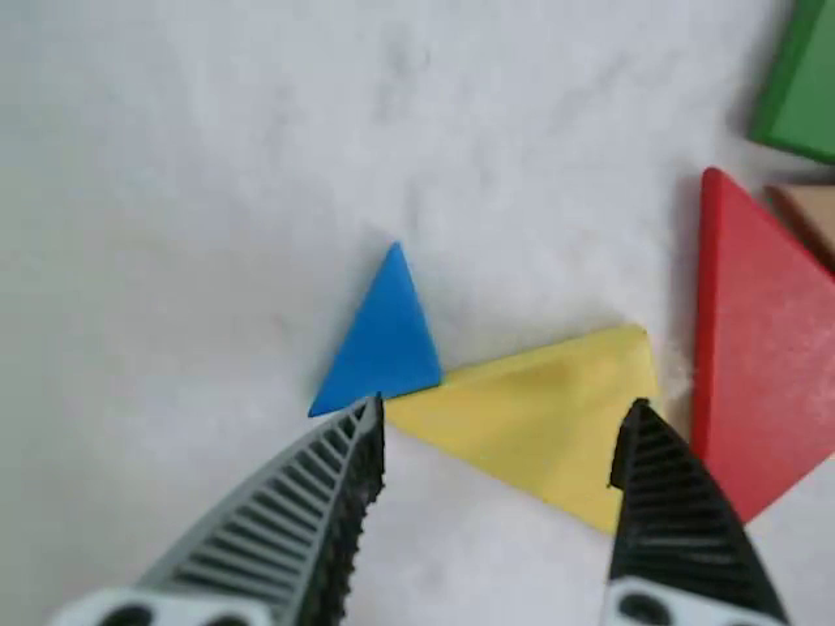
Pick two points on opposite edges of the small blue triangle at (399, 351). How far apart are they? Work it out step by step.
Real size ≈ 2.4 cm
Edge pixels: (349, 326), (441, 372)
Size in pixels = sqrt((441 - 349)^2 + (372 - 326)^2) = 103 px
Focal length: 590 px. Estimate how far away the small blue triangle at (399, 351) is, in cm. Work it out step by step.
Depth = focal length * real size / size in pixels = 590 * 2.4 / 103 = 13.7 cm
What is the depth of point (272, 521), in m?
0.087
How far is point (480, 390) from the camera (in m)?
0.138
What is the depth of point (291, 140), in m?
0.131
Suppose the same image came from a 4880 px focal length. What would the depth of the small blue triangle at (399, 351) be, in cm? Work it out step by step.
Depth = focal length * real size / size in pixels = 4880 * 2.4 / 103 = 113.7 cm
